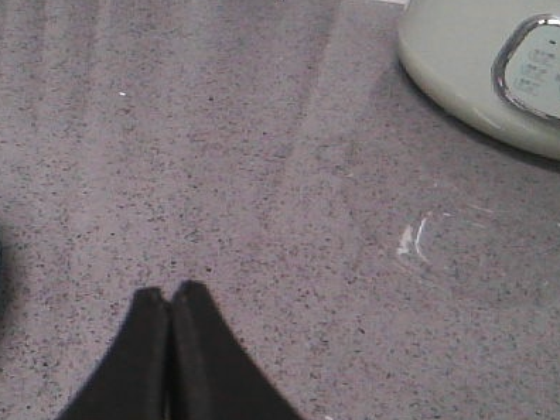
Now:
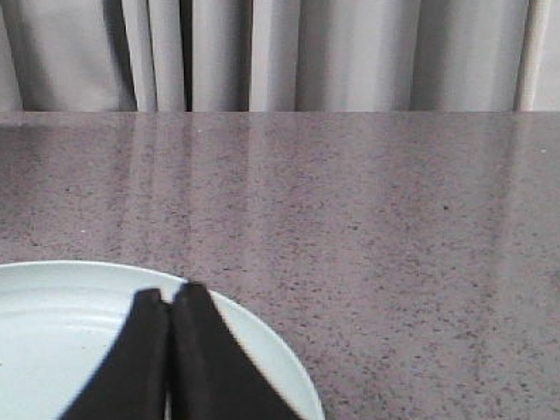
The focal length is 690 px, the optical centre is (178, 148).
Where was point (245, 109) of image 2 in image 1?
out of view
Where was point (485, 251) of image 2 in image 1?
[216, 146]
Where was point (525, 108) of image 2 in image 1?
out of view
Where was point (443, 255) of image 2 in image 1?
[181, 146]
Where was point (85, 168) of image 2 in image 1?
out of view
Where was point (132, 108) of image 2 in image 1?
out of view
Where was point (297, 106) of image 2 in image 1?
out of view
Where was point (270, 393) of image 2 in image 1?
on the gripper
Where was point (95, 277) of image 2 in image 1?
out of view
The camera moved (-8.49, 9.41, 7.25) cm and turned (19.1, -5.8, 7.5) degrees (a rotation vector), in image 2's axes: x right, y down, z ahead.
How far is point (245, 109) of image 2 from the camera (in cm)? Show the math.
In image 1: out of view, so can't triangulate
Estimated depth ~ 69.5 cm
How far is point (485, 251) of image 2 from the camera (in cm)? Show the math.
In image 1: (216, 146)
Lens distortion: small
Without the rotation = (216, 146) rotated by (-19.1, 5.8, -7.5) degrees = (307, 375)
Shift in x = 307 - 485 = -178 px
Pixels from centre = 307 - 178 = 129 px
Depth = (focal length * move right - pixels from centre * move ahead) / shift = (690 * (-8.49) - 129 * 7.25) / (-178) = (-5858.1 - 935.25) / (-178) = -6793.35 / (-178) = 38.2 cm
